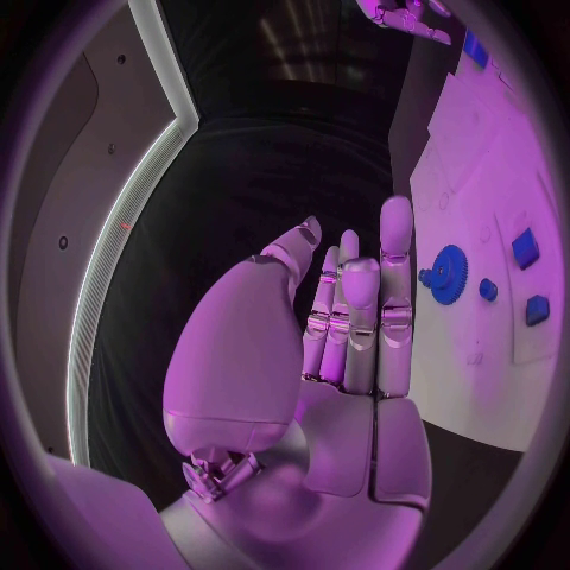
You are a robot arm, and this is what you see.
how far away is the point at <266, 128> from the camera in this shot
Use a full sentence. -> From the lens, the point at <266, 128> is about 96.5 centimetres away.
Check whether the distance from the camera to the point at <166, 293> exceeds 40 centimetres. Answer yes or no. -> Yes
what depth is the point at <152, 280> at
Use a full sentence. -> Seen from the camera, the point at <152, 280> lies at a depth of 78.3 centimetres.
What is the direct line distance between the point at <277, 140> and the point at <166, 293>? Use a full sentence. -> The segment joining the point at <277, 140> and the point at <166, 293> has a length of 102.2 centimetres.
